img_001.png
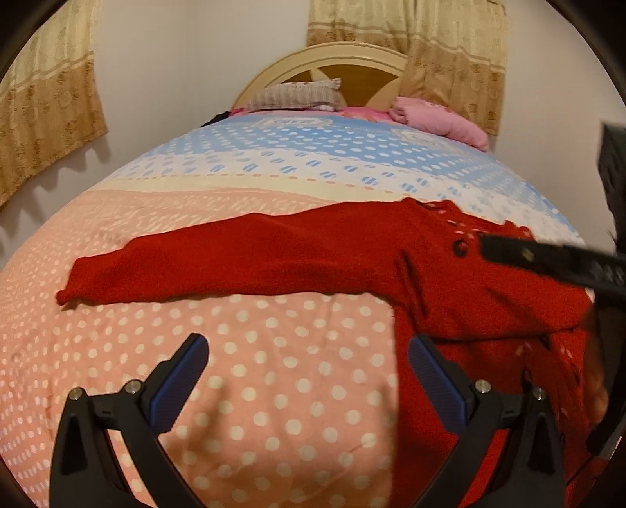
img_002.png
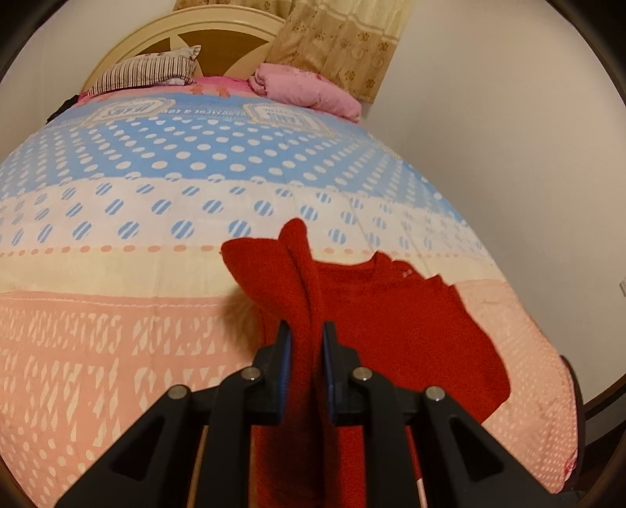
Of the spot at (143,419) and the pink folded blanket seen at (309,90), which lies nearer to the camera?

spot at (143,419)

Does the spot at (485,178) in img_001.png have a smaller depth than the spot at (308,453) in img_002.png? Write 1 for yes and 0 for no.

0

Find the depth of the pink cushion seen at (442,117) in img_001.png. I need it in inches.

37.0

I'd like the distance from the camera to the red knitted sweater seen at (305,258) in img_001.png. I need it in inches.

8.8

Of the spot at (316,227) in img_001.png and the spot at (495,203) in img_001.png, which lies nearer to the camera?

spot at (316,227) in img_001.png

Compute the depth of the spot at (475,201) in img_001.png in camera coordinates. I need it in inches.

15.0

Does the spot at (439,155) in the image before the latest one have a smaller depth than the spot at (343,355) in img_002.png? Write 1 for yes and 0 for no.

0

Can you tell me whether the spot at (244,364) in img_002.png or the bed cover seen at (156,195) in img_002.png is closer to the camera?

spot at (244,364) in img_002.png

